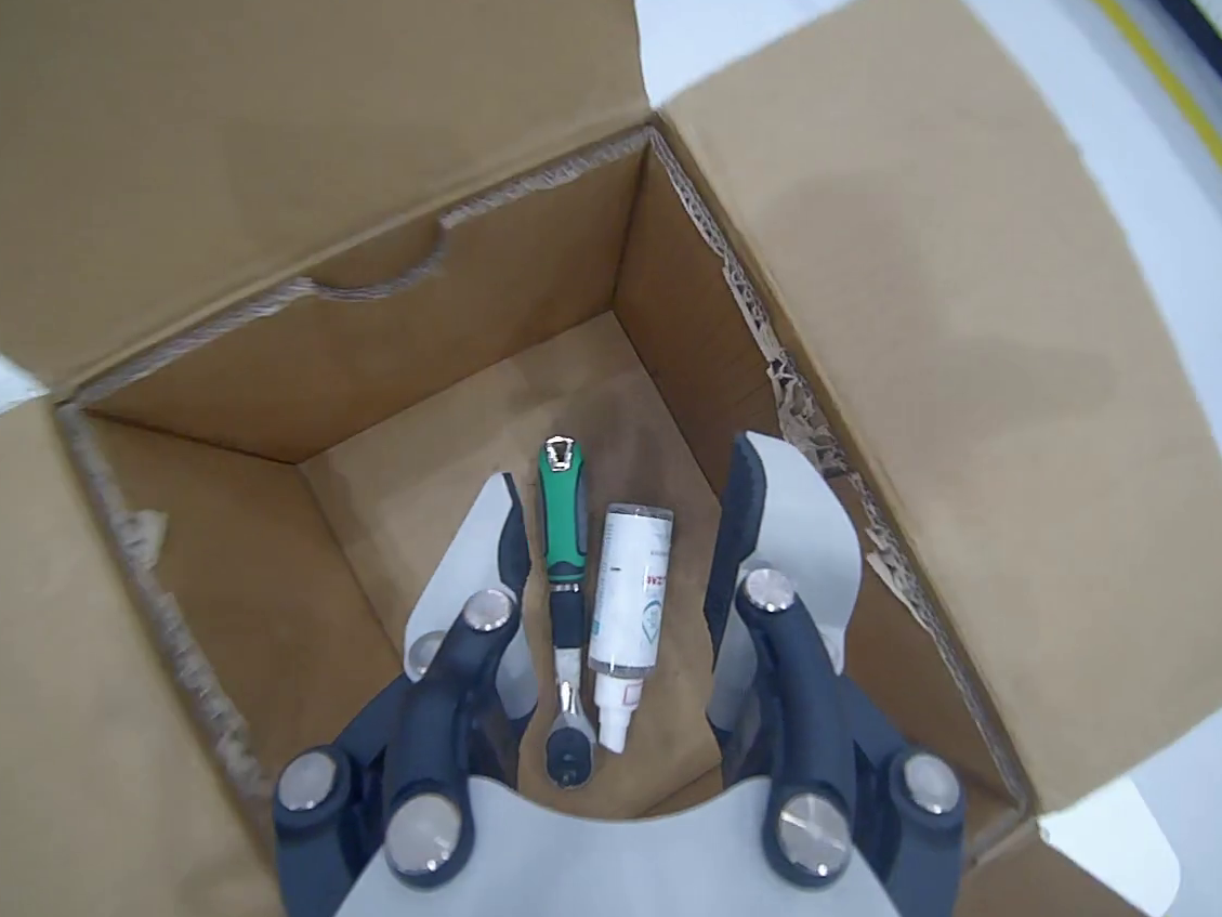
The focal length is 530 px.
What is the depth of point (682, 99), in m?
0.203
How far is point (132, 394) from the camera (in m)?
0.179
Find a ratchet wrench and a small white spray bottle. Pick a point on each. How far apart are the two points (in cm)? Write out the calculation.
Ratchet wrench: pixel (562, 544), depth: about 30.7 cm
Small white spray bottle: pixel (636, 586), depth: about 29.1 cm
Gap in the image plane: about 4.8 cm
Depth gap = 30.7 - 29.1 = 1.6 cm
Straight-line distance = sqrt(gap in the image plane^2 + depth gap^2) = sqrt(4.8^2 + 1.6^2) = 5.1 cm
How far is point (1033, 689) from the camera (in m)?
0.190
